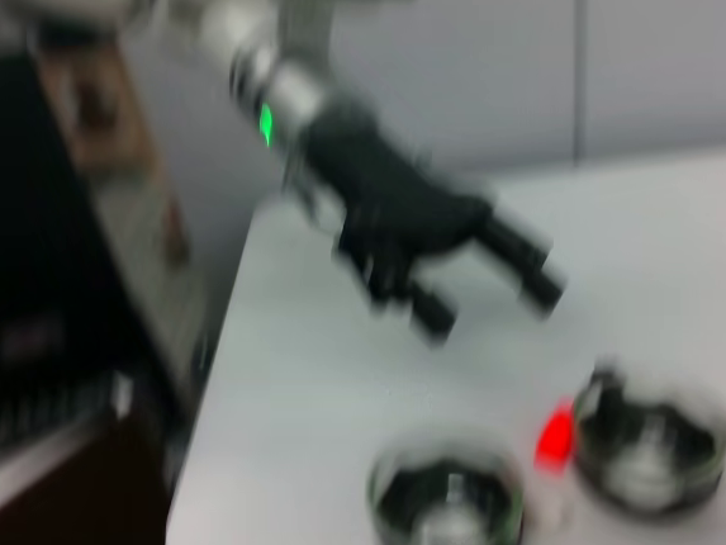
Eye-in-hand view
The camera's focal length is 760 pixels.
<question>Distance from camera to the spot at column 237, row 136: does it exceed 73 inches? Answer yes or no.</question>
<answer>No.</answer>
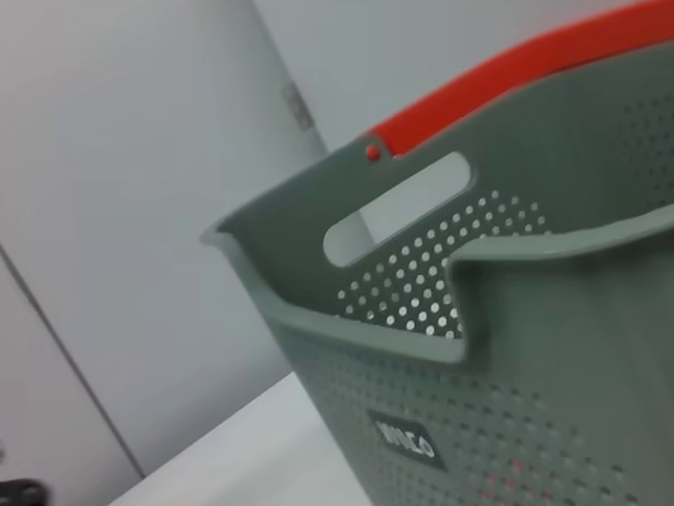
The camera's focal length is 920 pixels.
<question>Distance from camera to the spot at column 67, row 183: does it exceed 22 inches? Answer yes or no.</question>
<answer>Yes.</answer>
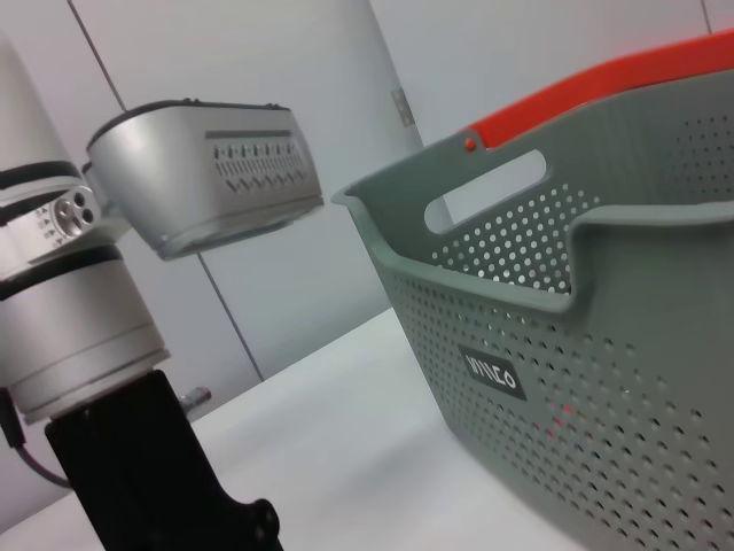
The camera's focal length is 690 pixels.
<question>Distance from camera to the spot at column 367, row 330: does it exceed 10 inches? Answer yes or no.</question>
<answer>Yes.</answer>
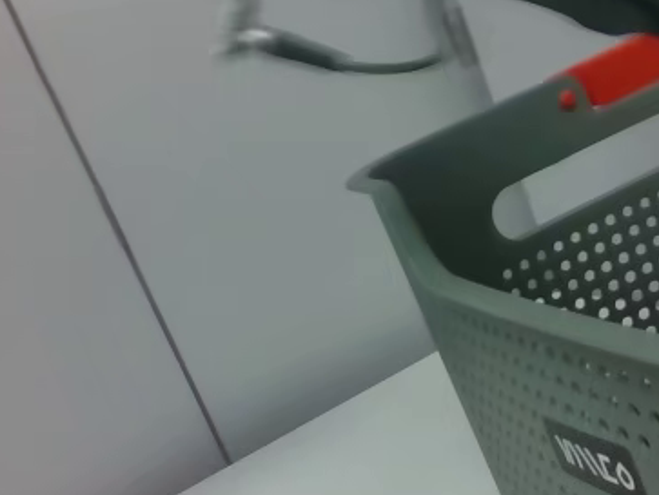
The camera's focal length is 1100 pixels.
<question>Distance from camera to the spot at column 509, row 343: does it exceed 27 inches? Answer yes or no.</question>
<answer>No.</answer>
